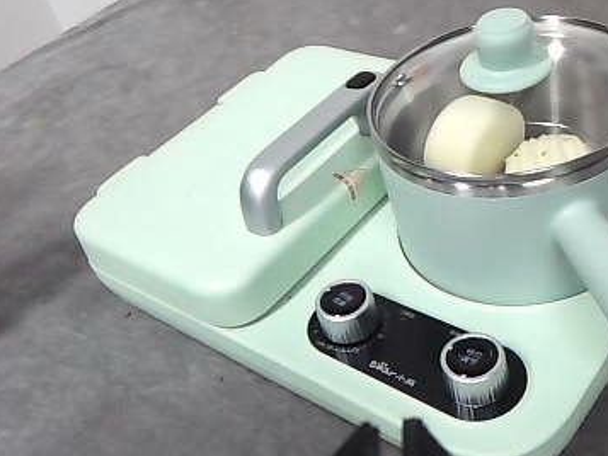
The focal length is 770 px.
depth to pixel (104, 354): 54.9 cm.
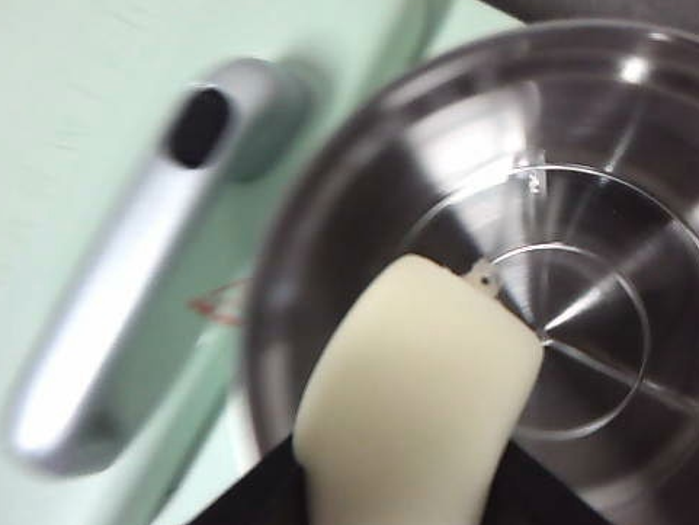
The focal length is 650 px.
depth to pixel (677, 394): 20.0 cm.
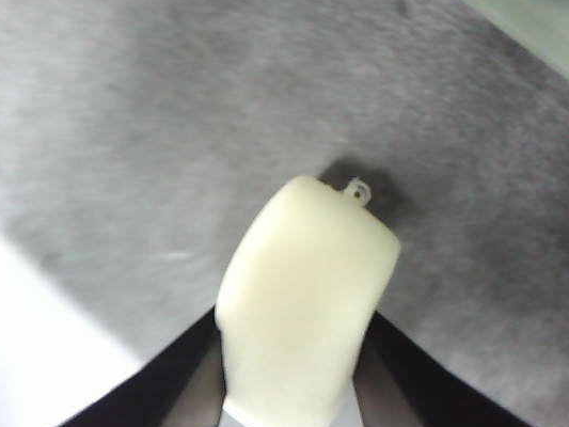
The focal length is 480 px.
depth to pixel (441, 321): 13.7 cm.
